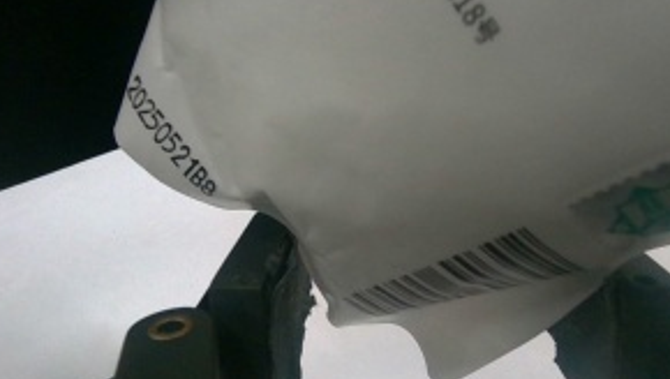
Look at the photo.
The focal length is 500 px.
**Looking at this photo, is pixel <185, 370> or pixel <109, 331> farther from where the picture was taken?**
pixel <109, 331>

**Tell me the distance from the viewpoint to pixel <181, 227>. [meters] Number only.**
0.289

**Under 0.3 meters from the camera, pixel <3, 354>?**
yep

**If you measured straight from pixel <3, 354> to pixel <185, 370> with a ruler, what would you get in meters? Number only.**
0.198

